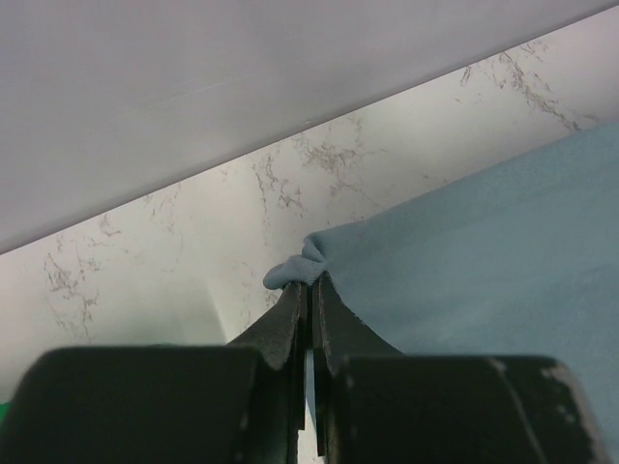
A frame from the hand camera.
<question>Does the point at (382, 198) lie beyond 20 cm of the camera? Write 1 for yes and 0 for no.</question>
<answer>1</answer>
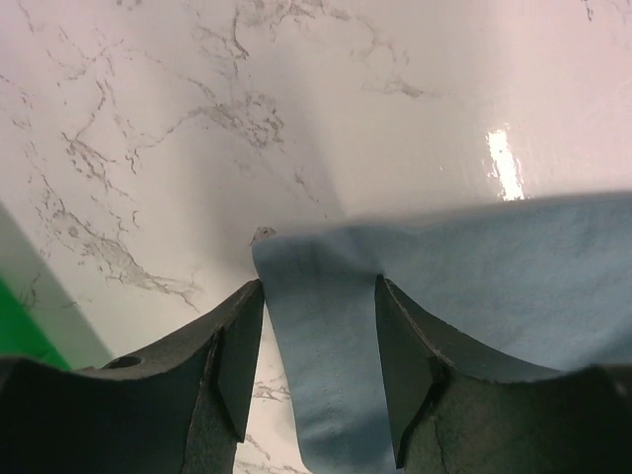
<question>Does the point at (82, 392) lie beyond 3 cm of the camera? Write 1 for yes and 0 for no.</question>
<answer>1</answer>
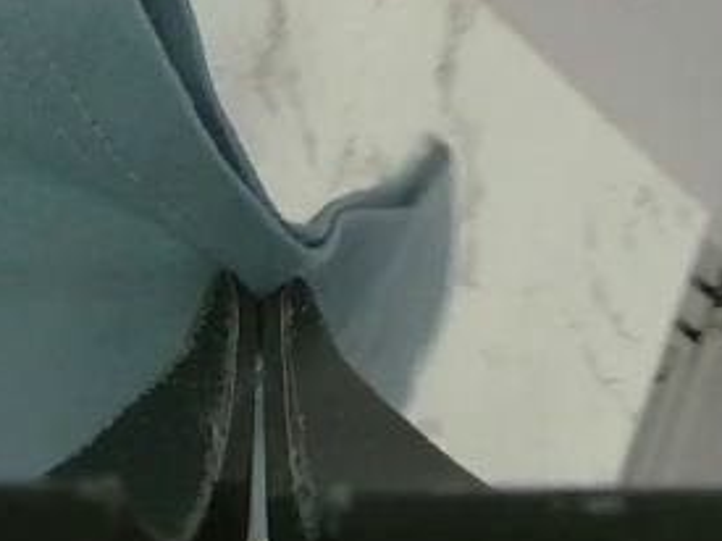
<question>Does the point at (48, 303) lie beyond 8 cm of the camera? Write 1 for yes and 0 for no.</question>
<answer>1</answer>
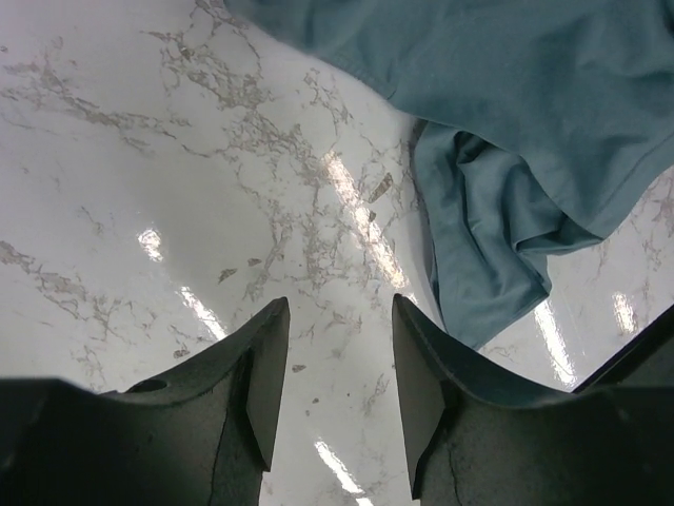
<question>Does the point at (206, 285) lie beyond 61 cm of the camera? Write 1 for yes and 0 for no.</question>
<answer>0</answer>
